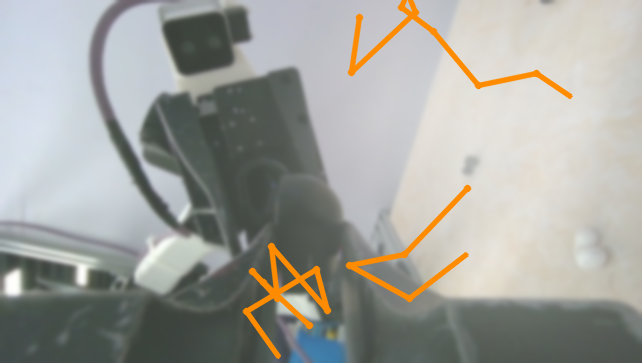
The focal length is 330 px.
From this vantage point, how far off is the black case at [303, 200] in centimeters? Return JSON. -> {"value_cm": 13.1}
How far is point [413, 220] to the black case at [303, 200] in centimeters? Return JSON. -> {"value_cm": 49.1}
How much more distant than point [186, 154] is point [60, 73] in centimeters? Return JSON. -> {"value_cm": 48.9}
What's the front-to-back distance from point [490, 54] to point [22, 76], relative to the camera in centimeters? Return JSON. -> {"value_cm": 24.1}
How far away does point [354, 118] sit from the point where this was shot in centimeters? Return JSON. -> {"value_cm": 71.5}
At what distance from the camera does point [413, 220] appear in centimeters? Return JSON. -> {"value_cm": 58.6}
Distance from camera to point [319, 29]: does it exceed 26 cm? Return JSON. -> {"value": true}
